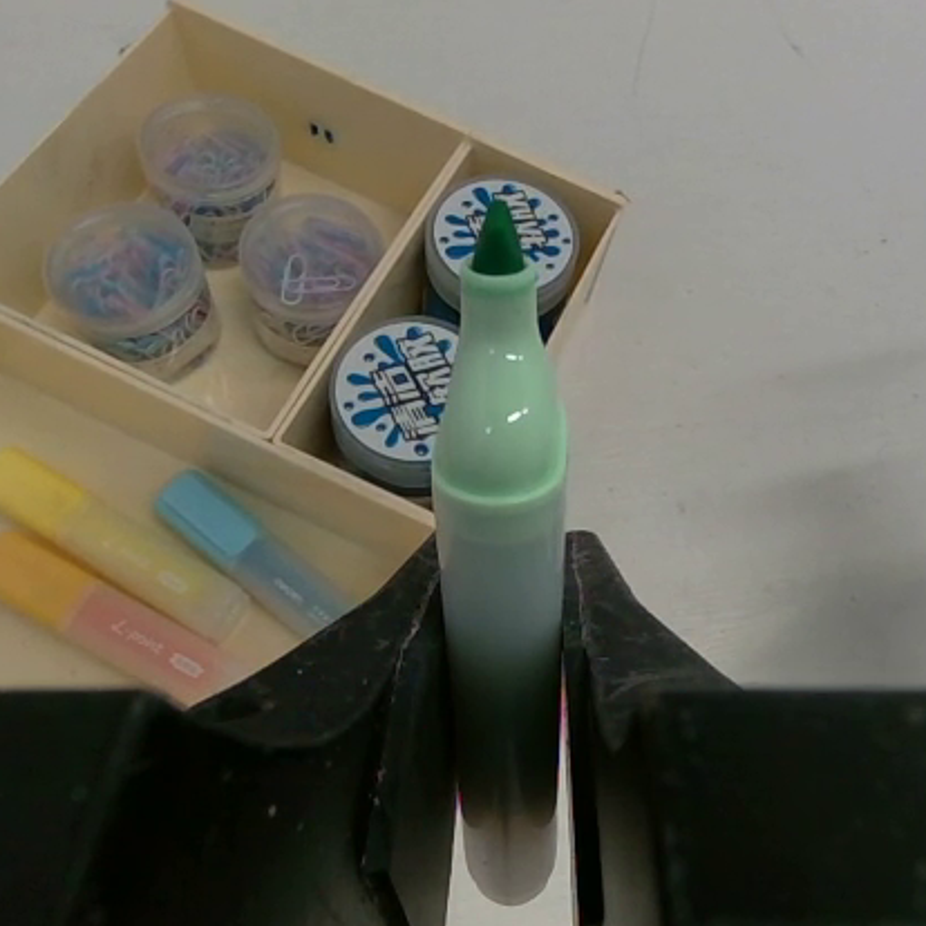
Q: Measure the width of the frosted marker seen at (499, 464) from the image.
A: 0.5 inches
Q: Of the two, the blue pen and the frosted marker seen at (499, 464), which one is farther back?
A. the frosted marker
B. the blue pen
A: B.
Q: In the actual world, the blue pen seen at (195, 508) is how far from the frosted marker seen at (499, 464)?
A. 11.7 inches
B. 25.8 inches
C. 17.4 inches
A: A.
